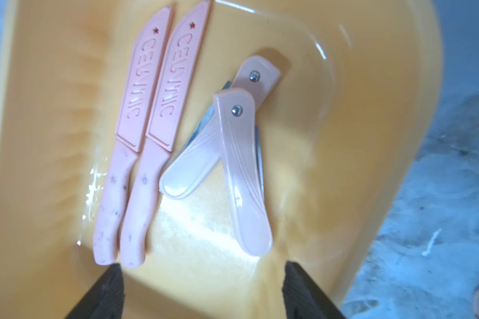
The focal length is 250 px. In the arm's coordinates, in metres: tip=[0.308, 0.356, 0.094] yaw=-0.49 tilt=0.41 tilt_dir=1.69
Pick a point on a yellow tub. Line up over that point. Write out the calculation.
Yellow tub: at (414, 27)
Going straight down, the gripper lands at: (229, 213)
Offset right in the picture: about 0.063 m
Offset up in the picture: about 0.084 m
Picture right, in the arm's axes = (cos(yaw), sin(yaw)) = (cos(-0.49), sin(-0.49)) = (0.882, -0.471)
Picture up, in the arm's axes = (-sin(yaw), cos(yaw)) = (0.471, 0.882)
Move = offset right * picture right + offset up * picture up = 0.063 * (0.882, -0.471) + 0.084 * (0.471, 0.882) = (0.095, 0.044) m
New position = tip + move = (0.308, 0.356) + (0.095, 0.044) = (0.403, 0.400) m
Distance to move = sqrt(0.095^2 + 0.044^2) = 0.105 m
Already lined up (within 0.02 m)? 0.105 >= 0.02, so no
